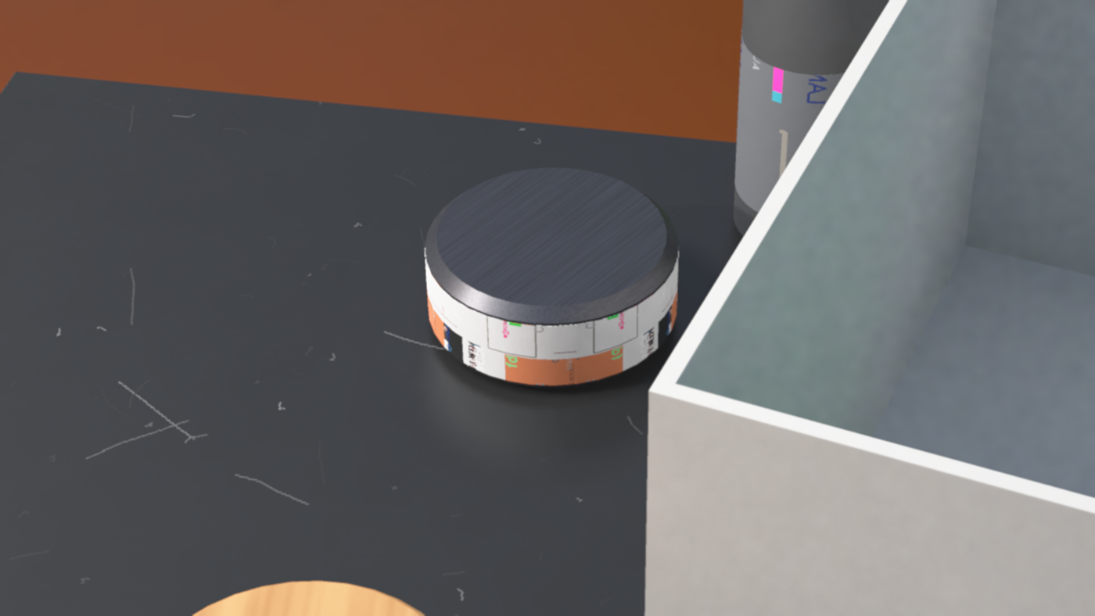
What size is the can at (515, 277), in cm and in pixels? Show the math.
Real size ≈ 8.3 cm
Edges: (426, 277), (677, 277)
Apparent size = 677 - 426 = 251 px
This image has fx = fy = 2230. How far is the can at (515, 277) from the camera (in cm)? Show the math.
Depth = focal length * real size / apparent size = 2230 * 8.3 / 251 = 73.7 cm
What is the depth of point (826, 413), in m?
0.64
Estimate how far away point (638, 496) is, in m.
0.70
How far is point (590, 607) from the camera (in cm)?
66.0
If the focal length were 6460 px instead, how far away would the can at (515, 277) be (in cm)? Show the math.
Depth = focal length * real size / apparent size = 6460 * 8.3 / 251 = 213.6 cm
